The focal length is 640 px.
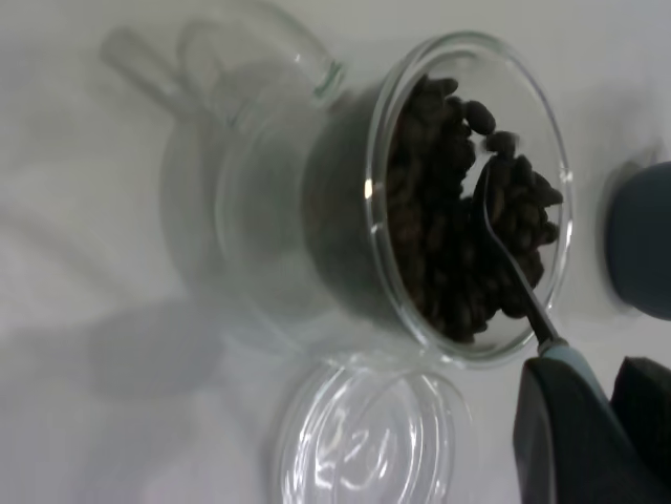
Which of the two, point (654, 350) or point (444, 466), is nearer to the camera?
point (444, 466)

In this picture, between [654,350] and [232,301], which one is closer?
[232,301]

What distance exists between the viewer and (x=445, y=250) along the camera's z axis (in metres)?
0.169

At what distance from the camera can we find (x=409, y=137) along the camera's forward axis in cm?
15.8

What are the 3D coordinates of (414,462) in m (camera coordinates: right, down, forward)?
(0.030, 0.084, 0.268)

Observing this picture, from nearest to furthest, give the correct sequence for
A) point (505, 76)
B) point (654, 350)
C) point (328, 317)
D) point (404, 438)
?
point (505, 76), point (328, 317), point (404, 438), point (654, 350)

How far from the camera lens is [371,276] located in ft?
0.512

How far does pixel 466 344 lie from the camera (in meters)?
0.166

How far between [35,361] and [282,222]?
3.41 inches

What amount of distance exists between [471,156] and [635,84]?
0.278 m

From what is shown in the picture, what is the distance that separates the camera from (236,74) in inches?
8.36

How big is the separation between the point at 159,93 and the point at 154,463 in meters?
0.111

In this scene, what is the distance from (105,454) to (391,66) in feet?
0.575

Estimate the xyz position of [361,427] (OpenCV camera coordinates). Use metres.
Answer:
(0.007, 0.065, 0.247)

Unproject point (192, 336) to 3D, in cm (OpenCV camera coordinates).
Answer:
(-4.7, 2.4, 20.2)

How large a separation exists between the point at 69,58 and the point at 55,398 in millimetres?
93

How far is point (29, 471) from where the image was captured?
17.1 centimetres

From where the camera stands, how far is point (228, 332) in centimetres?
21.0

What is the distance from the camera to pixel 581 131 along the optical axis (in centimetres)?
35.7

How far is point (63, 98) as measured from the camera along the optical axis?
0.177 m

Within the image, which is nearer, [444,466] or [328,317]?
[328,317]

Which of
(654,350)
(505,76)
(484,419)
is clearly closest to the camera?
(505,76)

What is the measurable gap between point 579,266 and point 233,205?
8.75 inches
